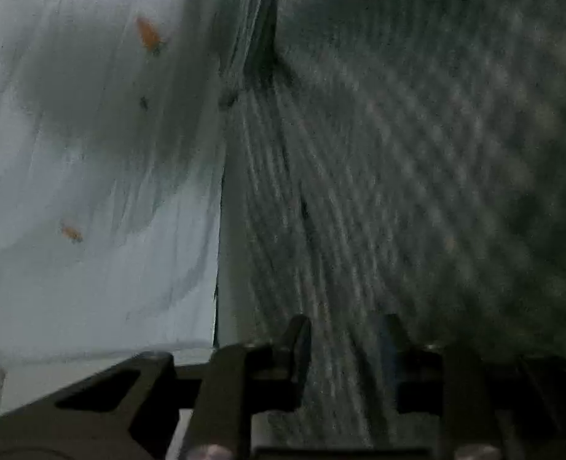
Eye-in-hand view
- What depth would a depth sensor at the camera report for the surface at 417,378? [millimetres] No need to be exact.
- 89 mm
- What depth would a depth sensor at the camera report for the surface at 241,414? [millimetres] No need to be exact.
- 71 mm
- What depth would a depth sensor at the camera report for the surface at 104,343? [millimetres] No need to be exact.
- 1046 mm
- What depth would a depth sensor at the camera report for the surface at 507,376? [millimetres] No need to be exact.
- 81 mm
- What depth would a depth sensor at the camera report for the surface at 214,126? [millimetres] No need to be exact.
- 775 mm
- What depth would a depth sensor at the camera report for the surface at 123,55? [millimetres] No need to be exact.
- 665 mm
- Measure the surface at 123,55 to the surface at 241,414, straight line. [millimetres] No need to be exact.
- 714 mm
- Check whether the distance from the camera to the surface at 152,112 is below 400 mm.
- no
